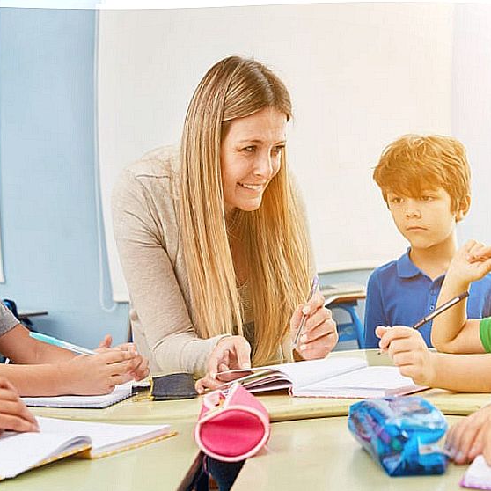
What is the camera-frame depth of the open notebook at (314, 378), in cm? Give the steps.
Opposite edges: (230, 377), (409, 378)
Real size parallel to the image plane ~ 29.4 cm
Size in the image = sqrt((409 - 230)**2 + (378 - 377)**2) = 179 px
Focal length ~ 890 px
Distance = focal length * real size / size in the image = 890 * 29.4 / 179 = 146.2 cm
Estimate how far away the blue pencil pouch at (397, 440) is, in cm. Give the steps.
Opposite edges: (347, 425), (448, 426)
Real size parallel to the image plane ~ 12.1 cm
Size in the image = sqrt((448 - 347)**2 + (426 - 425)**2) = 101 px
Distance = focal length * real size / size in the image = 890 * 12.1 / 101 = 106.6 cm
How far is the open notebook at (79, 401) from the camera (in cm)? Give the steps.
Opposite edges: (29, 406), (133, 391)
Real size parallel to the image plane ~ 17.1 cm
Size in the image = sqrt((133 - 29)**2 + (406 - 391)**2) = 105 px
Distance = focal length * real size / size in the image = 890 * 17.1 / 105 = 144.9 cm
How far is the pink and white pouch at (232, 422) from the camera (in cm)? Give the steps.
Opposite edges: (233, 383), (233, 462)
Real size parallel to the image plane ~ 10.4 cm
Size in the image = 462 - 383 = 79 px
Distance = focal length * real size / size in the image = 890 * 10.4 / 79 = 117.2 cm
